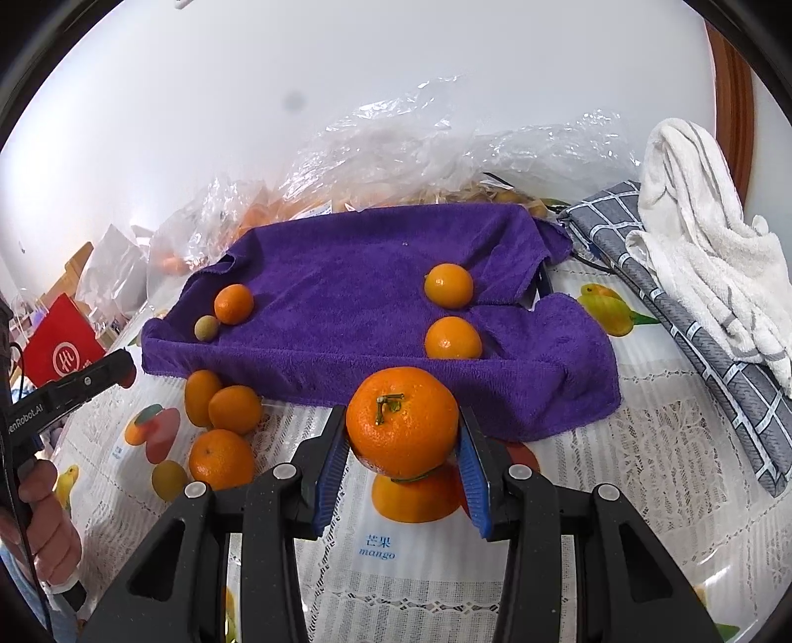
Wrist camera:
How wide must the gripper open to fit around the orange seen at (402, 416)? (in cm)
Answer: Approx. 3.9 cm.
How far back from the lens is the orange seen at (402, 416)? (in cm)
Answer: Approx. 9.6 cm.
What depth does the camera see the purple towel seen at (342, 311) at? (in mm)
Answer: Approx. 239 mm.
